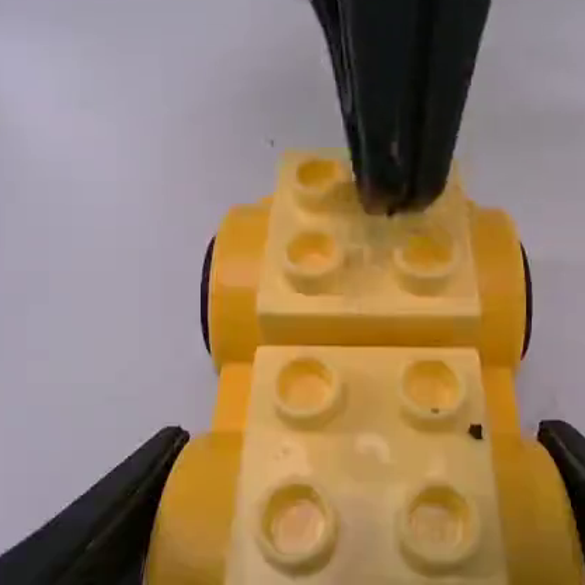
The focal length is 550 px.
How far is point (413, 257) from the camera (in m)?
0.084
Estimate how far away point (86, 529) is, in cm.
6.1
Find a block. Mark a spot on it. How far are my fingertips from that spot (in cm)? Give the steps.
Where the fingertips would meet: pixel (369, 456), depth ≈ 9.5 cm
Block: pixel (368, 473), depth ≈ 6.8 cm
Forward = object depth − fingertip depth = 6.8 − 9.5 = -2.7 cm
Right of the fingertips ≈ 0.0 cm
Down from the fingertips ≈ -0.8 cm
Distance = √(forward² + right² + down²) = √((-2.7)² + 0.0² + (-0.8)²) = 2.8 cm
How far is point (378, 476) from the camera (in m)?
0.068
